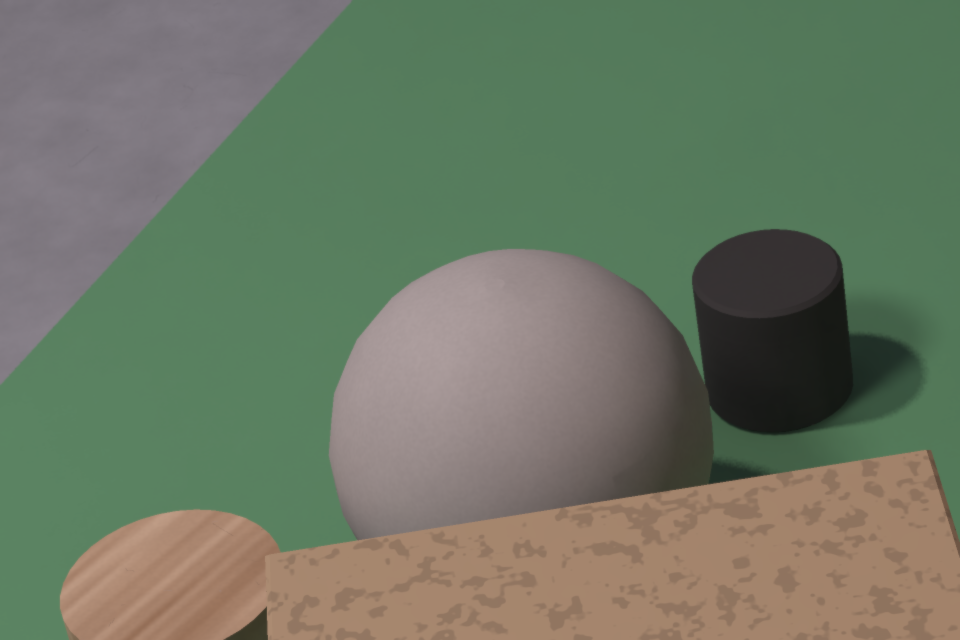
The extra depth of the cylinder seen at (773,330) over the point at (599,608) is 147 mm.
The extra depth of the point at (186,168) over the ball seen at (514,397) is 1618 mm.
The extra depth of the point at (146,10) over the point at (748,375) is 1727 mm.
